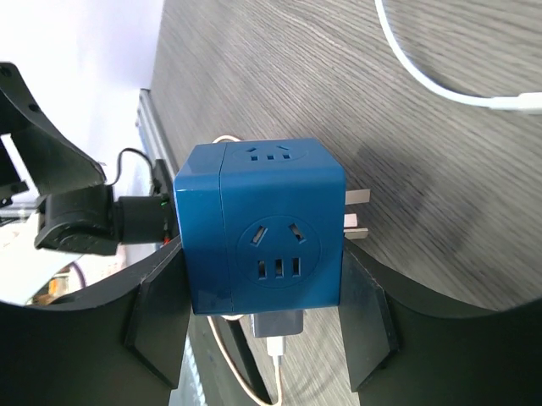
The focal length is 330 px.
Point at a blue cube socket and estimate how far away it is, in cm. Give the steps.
Position in the image: (260, 203)
Edges: (180, 230), (343, 222)
Size in the image = sqrt((343 - 180)^2 + (230 - 222)^2) = 163 px
Actual size ≈ 5.7 cm
Depth = focal length * actual size / size in the image = 330 * 5.7 / 163 = 11.5 cm
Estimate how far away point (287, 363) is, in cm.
22.6
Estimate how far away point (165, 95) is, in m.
0.487
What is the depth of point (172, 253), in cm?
11.6
